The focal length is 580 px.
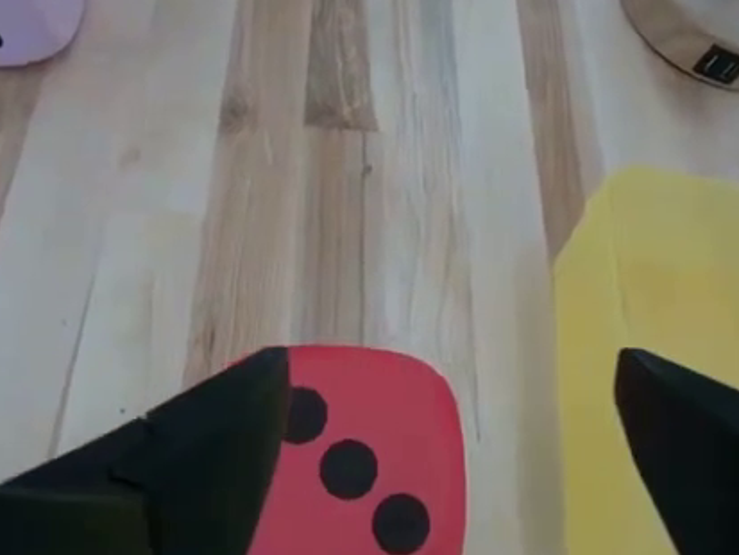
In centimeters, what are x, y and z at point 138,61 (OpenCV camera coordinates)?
(-12.2, -11.5, 31.4)

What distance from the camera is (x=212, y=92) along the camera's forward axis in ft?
1.030

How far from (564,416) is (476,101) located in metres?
0.185

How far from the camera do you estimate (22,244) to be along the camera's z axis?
26.7cm

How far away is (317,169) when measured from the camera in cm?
30.5

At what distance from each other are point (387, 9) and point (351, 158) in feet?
0.373

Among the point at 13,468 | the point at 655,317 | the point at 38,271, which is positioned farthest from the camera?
the point at 655,317

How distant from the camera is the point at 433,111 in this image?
1.086 ft

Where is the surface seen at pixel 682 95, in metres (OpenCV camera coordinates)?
(0.205, -0.119, 0.368)

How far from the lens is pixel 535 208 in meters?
0.316

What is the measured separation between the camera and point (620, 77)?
0.365m

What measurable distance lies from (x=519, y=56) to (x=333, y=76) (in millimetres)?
120

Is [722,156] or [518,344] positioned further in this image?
[722,156]

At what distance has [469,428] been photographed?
0.865 ft

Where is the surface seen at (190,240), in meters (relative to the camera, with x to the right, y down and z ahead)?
(-0.084, -0.017, 0.279)

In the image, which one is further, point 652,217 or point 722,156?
point 722,156

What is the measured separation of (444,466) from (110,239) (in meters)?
0.188

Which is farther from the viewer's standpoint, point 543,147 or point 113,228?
point 543,147

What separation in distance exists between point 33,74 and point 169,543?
1.010 feet

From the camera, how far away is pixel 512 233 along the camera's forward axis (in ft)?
1.009

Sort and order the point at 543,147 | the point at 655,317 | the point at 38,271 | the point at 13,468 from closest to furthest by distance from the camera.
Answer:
the point at 13,468 < the point at 38,271 < the point at 655,317 < the point at 543,147

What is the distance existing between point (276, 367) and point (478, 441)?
0.609 ft

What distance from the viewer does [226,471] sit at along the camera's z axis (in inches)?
3.14
